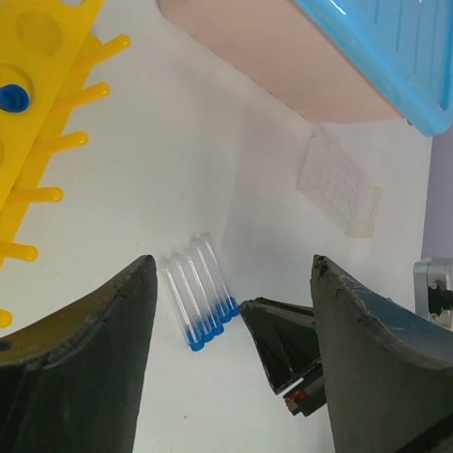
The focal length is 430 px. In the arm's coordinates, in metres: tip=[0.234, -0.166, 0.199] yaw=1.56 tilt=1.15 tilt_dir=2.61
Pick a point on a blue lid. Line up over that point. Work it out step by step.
Blue lid: pixel (392, 30)
Going straight down, the gripper lands at: (17, 250)
Gap right in the picture ≈ 0.234 m
Gap up in the picture ≈ 0.178 m
Picture right, in the arm's axes = (cos(yaw), sin(yaw)) = (cos(1.56), sin(1.56)) = (0.011, 1.000)
Picture up, in the arm's axes = (-sin(yaw), cos(yaw)) = (-1.000, 0.011)
Move = gap right × picture right + gap up × picture up = 0.234 × (0.011, 1.000) + 0.178 × (-1.000, 0.011) = (-0.175, 0.236) m
Goal = tip + move = (0.234, -0.166) + (-0.175, 0.236) = (0.059, 0.070) m
Distance to move = √((-0.175)² + 0.236²) = 0.294 m
Lined up before the move (within 0.02 m)? 0.294 ≥ 0.02, so no
